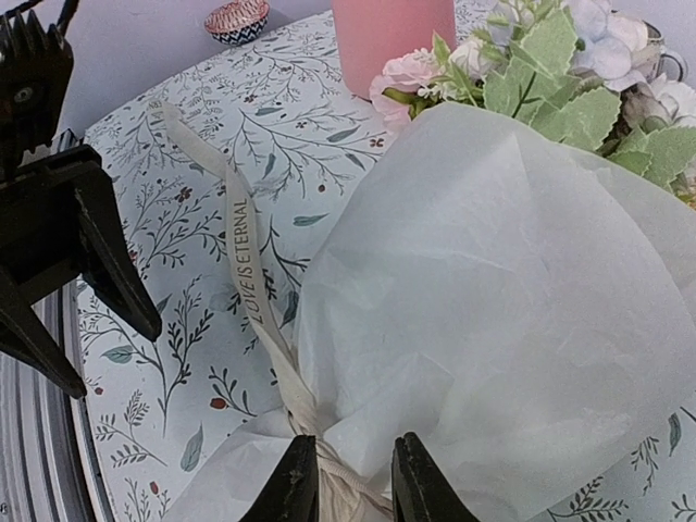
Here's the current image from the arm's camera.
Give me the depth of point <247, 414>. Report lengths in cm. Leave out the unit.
19

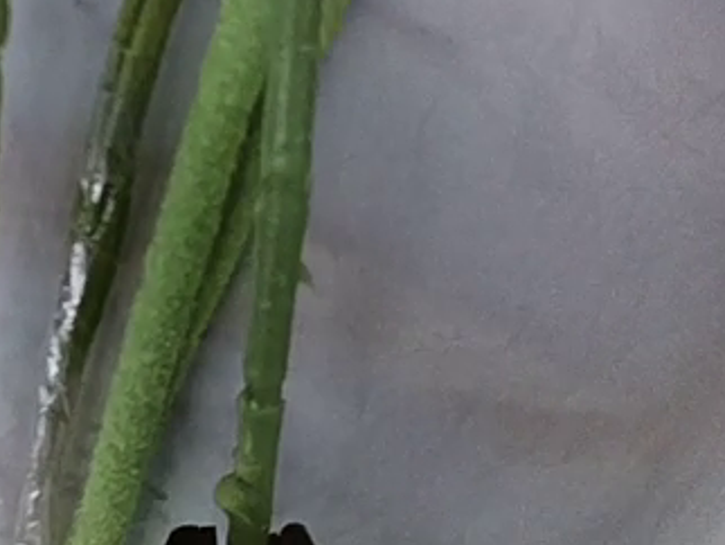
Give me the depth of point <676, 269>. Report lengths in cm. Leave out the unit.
10

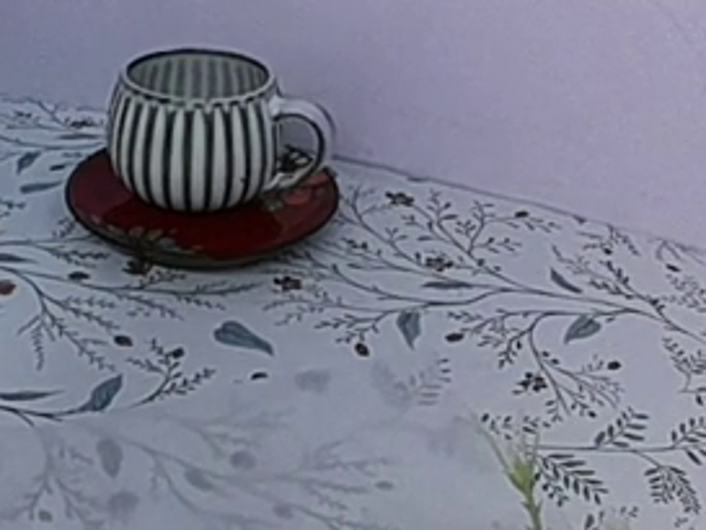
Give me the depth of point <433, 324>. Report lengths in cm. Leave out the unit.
45

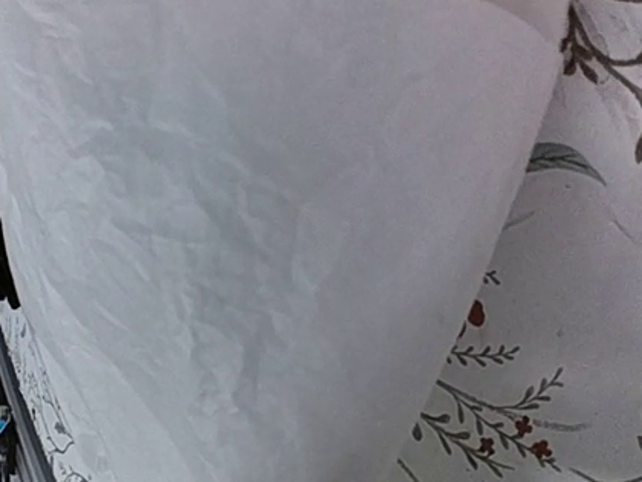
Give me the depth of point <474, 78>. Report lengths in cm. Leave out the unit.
6

